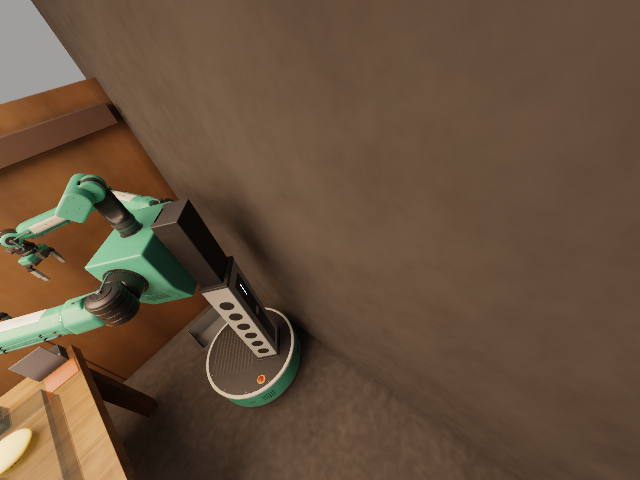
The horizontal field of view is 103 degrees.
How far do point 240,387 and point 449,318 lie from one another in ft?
4.094

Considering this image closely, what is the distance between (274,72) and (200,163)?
725 millimetres

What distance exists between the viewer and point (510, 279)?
0.527m

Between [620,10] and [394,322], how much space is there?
89.1cm

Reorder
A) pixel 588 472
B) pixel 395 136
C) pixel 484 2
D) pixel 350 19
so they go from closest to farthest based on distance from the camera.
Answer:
1. pixel 484 2
2. pixel 350 19
3. pixel 395 136
4. pixel 588 472

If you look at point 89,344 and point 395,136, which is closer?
point 395,136

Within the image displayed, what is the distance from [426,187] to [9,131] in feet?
5.739

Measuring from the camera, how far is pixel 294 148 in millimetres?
685

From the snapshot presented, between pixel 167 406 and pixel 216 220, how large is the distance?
1313 millimetres

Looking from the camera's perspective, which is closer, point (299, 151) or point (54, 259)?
point (299, 151)

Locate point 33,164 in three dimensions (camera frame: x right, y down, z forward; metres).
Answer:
(-1.369, -0.361, 1.207)

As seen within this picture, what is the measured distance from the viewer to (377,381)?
157.1 centimetres

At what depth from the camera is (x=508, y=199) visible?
16.94 inches

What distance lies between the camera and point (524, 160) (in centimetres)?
38.1

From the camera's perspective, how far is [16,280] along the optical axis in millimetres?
1286

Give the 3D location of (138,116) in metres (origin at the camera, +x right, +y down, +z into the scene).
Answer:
(-0.896, -0.610, 1.248)

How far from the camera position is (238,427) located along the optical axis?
1.535 m

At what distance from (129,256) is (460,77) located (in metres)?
0.973

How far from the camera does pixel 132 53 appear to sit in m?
0.898

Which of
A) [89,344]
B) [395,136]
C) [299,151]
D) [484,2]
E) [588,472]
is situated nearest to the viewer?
[484,2]

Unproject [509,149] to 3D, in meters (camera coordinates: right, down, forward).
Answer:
(0.288, -0.138, 0.384)

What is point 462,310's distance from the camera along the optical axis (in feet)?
2.229

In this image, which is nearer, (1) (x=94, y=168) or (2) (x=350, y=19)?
(2) (x=350, y=19)
